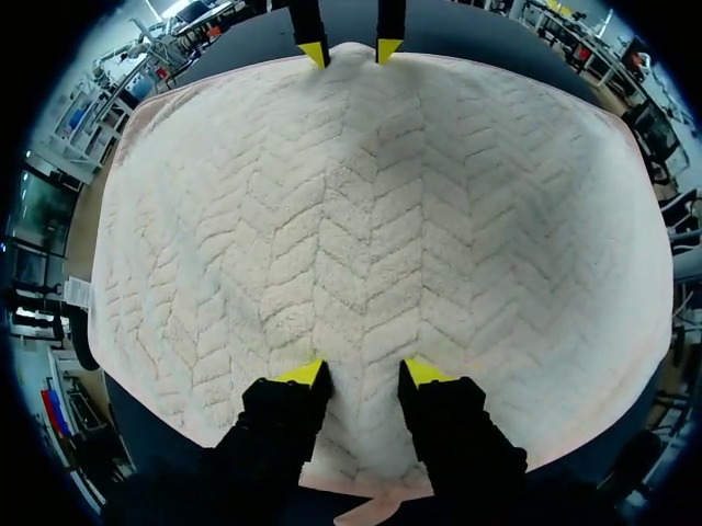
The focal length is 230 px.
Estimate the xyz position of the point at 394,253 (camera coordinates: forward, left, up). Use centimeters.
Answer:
(10.9, -1.6, 0.8)

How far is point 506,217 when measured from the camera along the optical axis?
109 mm

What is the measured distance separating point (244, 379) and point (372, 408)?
2.67 inches

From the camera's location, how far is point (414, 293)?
0.11 metres

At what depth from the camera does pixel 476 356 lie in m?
0.10

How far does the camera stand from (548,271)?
10.2 centimetres

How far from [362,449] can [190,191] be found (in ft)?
0.63

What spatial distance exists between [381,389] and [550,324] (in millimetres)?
102

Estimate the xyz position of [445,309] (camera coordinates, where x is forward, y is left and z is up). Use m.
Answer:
(0.105, -0.041, -0.018)

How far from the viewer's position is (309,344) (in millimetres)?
105

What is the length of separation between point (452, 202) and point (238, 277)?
0.12m

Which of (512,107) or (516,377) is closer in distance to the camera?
(516,377)

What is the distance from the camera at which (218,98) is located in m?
0.14

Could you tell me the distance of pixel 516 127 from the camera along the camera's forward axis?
117mm

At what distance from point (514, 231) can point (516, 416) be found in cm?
10.7

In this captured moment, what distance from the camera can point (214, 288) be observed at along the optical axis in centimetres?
11.0

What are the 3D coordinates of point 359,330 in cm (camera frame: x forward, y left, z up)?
(10.5, 0.1, -2.7)

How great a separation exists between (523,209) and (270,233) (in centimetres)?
14.4

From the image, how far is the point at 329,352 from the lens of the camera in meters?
0.10

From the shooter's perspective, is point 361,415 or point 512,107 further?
point 512,107
